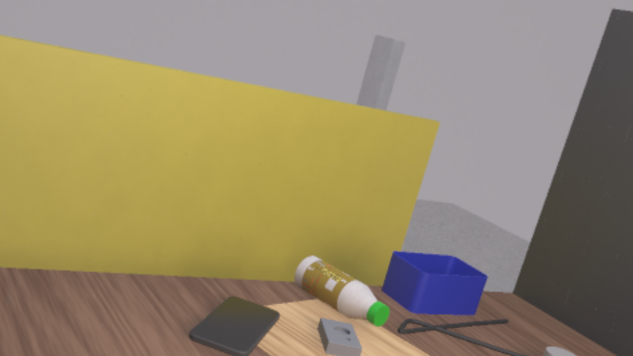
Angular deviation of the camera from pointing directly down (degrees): 79
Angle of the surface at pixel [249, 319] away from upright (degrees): 90
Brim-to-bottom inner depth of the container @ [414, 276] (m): 0.061
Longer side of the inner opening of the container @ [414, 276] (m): 0.128
